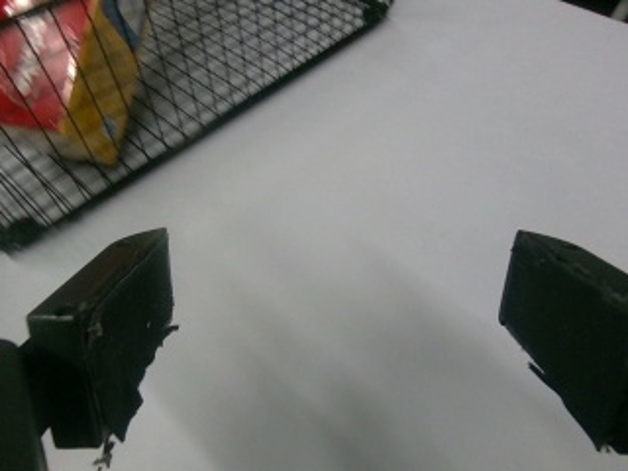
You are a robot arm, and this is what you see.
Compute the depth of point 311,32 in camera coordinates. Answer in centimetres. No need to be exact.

about 33cm

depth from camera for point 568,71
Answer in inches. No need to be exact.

about 12in

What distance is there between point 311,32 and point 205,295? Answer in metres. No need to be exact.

about 0.23m

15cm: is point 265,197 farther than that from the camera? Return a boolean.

true

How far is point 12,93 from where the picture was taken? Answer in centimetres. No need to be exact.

about 19cm

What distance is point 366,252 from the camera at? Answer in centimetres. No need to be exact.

about 22cm

